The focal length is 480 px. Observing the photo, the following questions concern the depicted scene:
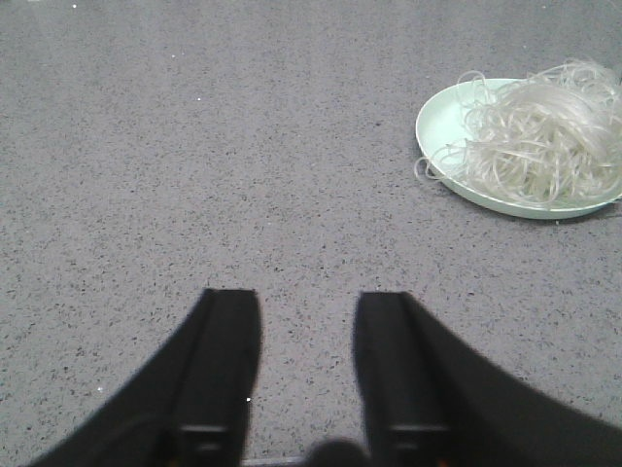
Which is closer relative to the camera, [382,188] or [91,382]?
[91,382]

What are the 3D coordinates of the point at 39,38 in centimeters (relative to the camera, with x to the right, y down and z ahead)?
(-35.2, -22.4, 62.0)

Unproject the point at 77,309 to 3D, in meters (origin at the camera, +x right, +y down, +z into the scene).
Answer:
(-0.160, 0.067, 0.329)

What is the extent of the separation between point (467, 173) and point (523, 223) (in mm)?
58

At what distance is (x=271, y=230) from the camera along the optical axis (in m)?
0.374

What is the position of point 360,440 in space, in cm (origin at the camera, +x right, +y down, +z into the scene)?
(2.7, 12.5, 26.4)

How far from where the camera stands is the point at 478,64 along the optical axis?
54.1 centimetres

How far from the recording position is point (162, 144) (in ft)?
1.492

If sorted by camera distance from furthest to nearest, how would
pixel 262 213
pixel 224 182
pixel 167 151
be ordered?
1. pixel 167 151
2. pixel 224 182
3. pixel 262 213

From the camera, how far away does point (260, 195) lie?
40.2 centimetres

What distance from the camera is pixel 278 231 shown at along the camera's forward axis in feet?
1.223

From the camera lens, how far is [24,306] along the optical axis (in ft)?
1.087

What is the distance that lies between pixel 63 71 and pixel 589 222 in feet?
1.848

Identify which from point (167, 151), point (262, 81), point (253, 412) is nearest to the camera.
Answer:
point (253, 412)

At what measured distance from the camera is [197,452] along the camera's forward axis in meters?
0.072

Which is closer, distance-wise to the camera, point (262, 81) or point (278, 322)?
point (278, 322)

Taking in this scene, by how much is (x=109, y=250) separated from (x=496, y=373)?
0.339m

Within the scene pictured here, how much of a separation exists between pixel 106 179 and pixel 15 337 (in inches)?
6.08

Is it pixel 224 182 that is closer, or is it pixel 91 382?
pixel 91 382

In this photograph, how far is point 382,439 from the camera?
0.080 m

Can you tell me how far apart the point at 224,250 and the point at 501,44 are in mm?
427

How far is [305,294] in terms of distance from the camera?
1.087 feet

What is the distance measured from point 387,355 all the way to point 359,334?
1.5 cm
